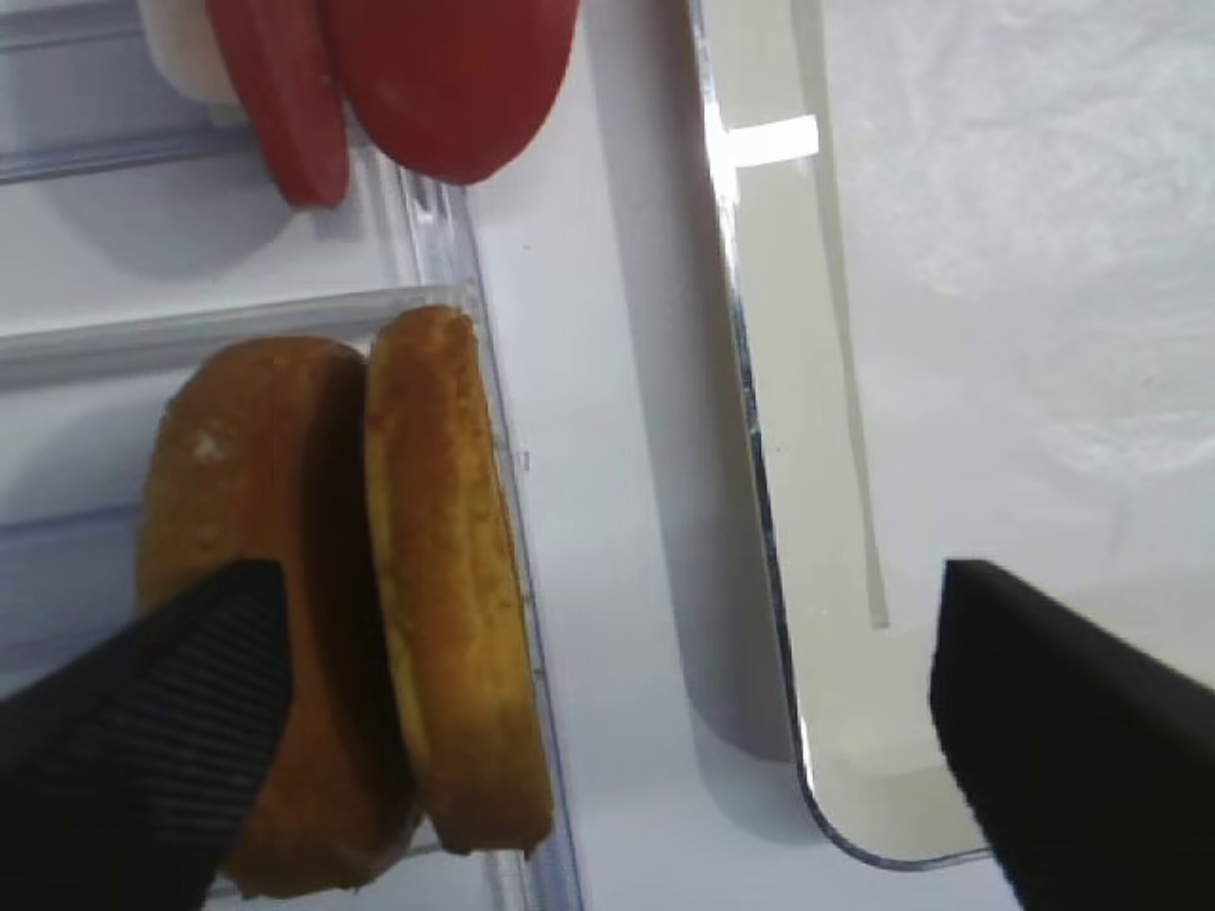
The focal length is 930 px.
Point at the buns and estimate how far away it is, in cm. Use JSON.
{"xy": [447, 608], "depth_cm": 11.9}
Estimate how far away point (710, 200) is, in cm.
22.7
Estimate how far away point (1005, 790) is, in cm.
10.3
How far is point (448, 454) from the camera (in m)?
0.124
